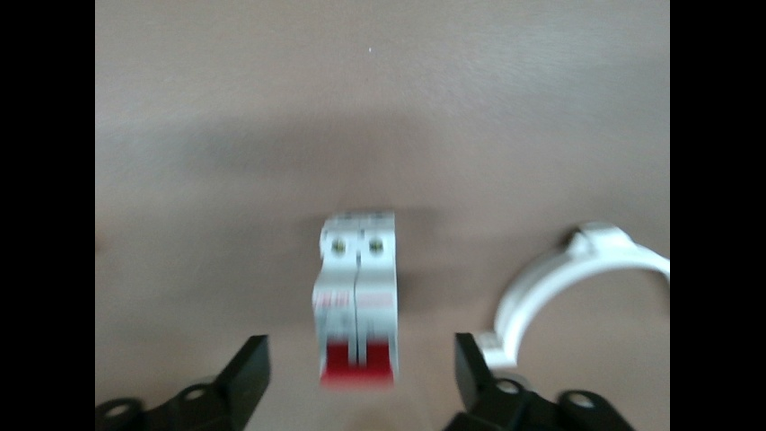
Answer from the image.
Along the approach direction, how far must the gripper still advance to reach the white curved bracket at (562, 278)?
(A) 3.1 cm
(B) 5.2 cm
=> A
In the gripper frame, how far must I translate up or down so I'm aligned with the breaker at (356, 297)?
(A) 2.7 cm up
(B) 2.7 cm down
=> A
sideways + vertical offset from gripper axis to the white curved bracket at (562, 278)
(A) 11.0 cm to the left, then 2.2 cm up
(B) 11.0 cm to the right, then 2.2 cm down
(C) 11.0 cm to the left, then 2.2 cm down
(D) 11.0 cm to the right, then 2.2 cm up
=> D
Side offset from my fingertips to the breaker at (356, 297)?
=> 0.1 cm to the left
